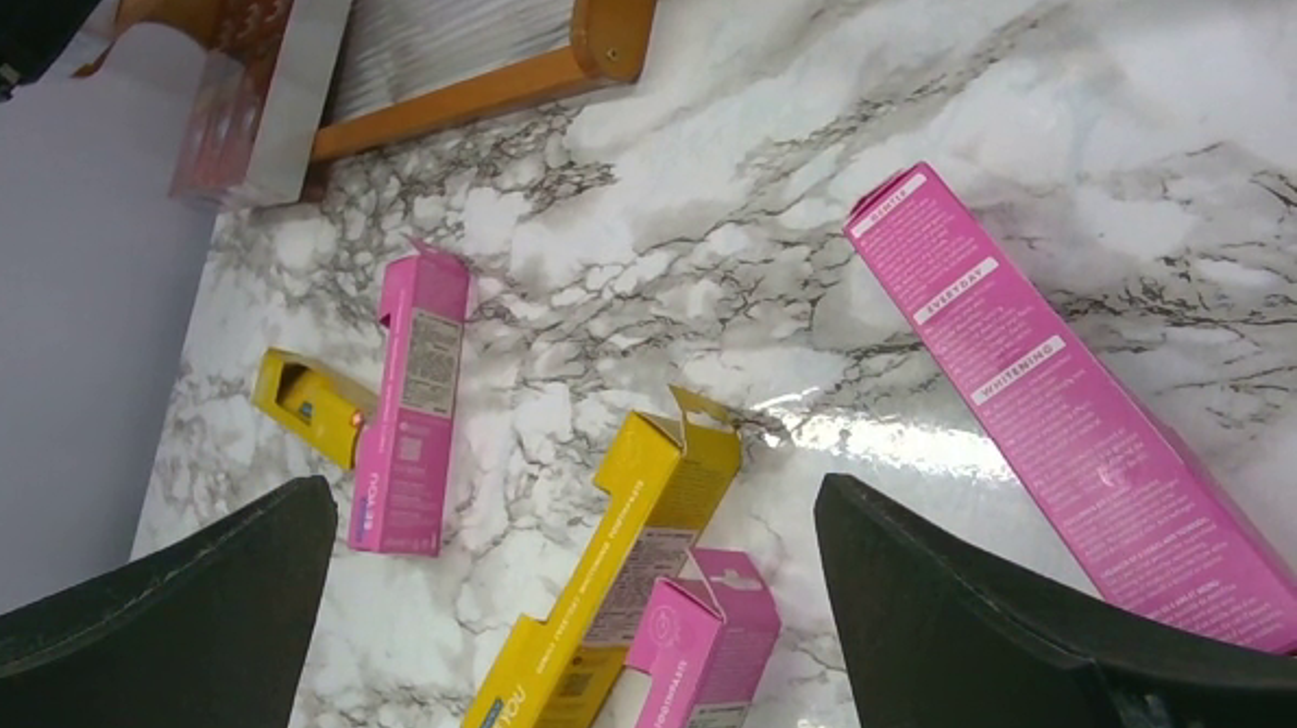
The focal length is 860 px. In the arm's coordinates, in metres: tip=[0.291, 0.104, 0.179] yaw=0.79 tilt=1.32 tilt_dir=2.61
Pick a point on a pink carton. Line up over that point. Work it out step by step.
Pink carton: at (1134, 506)
Where the gripper would land: (962, 577)
Offset right in the picture ≈ 0.059 m
Offset up in the picture ≈ 0.008 m
Picture right, in the arm's axes = (cos(yaw), sin(yaw)) = (cos(0.79), sin(0.79)) = (0.704, 0.710)
Picture up, in the arm's axes = (-sin(yaw), cos(yaw)) = (-0.710, 0.704)
Move = offset right × picture right + offset up × picture up = 0.059 × (0.704, 0.710) + 0.008 × (-0.710, 0.704) = (0.036, 0.048) m
Target = tip + move = (0.291, 0.104) + (0.036, 0.048) = (0.327, 0.152) m
Distance to move = √(0.036² + 0.048²) = 0.060 m
Already lined up (within 0.02 m)? 0.060 ≥ 0.02, so no
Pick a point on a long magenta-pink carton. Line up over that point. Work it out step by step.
Long magenta-pink carton: at (404, 447)
Where the gripper would land: (962, 577)
Offset right in the picture ≈ -0.264 m
Offset up in the picture ≈ 0.089 m
Picture right, in the arm's axes = (cos(yaw), sin(yaw)) = (cos(0.79), sin(0.79)) = (0.704, 0.710)
Picture up, in the arm's axes = (-sin(yaw), cos(yaw)) = (-0.710, 0.704)
Move = offset right × picture right + offset up × picture up = -0.264 × (0.704, 0.710) + 0.089 × (-0.710, 0.704) = (-0.249, -0.125) m
Target = tip + move = (0.291, 0.104) + (-0.249, -0.125) = (0.042, -0.021) m
Distance to move = √((-0.249)² + (-0.125)²) = 0.279 m
Already lined up (within 0.02 m)? 0.279 ≥ 0.02, so no
